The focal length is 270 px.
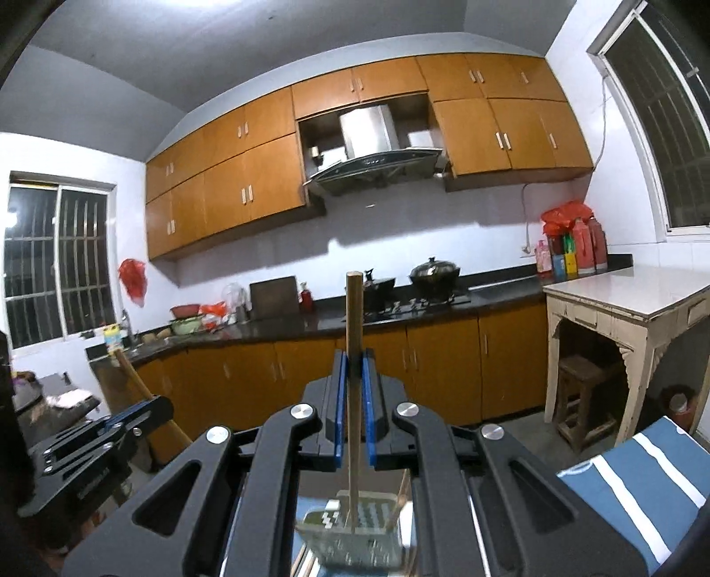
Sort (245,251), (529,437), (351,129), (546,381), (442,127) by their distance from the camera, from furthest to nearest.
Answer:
1. (245,251)
2. (351,129)
3. (442,127)
4. (546,381)
5. (529,437)

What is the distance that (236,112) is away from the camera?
1.658m

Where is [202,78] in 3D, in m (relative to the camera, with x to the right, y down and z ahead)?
(-1.220, -1.679, 1.449)

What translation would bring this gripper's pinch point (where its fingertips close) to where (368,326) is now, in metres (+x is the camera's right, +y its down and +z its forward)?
(0.072, 0.157, 1.269)

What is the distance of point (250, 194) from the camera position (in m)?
1.688

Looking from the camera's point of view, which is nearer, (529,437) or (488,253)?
(529,437)

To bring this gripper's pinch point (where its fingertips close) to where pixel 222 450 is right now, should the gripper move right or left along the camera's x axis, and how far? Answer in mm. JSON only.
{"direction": "left", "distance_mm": 36}

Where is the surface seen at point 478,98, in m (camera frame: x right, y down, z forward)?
(0.809, -1.233, 1.332)

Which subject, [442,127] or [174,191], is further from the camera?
[174,191]

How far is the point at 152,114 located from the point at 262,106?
3.497ft

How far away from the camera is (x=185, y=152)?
1.785 meters

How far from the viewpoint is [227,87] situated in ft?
5.539

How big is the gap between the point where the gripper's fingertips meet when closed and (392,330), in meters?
1.278

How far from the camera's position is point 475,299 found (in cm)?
140.5

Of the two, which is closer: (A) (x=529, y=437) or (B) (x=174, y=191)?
(A) (x=529, y=437)

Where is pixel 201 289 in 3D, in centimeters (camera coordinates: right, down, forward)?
(-141.6, 1.3, 226.5)

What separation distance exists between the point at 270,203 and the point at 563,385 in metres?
1.997

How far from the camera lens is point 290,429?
0.223ft

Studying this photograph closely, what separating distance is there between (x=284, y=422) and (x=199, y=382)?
81.13 inches

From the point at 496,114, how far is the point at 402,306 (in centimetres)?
139.4

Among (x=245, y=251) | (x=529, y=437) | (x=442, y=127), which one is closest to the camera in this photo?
(x=529, y=437)

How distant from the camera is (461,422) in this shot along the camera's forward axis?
4.458ft

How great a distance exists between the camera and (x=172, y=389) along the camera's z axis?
1457mm

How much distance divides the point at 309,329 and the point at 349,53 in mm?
2015

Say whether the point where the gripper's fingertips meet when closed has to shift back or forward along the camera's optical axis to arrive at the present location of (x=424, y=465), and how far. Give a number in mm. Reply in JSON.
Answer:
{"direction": "back", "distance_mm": 75}

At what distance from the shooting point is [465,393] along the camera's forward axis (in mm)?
1335

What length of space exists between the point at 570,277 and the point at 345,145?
167.5 cm
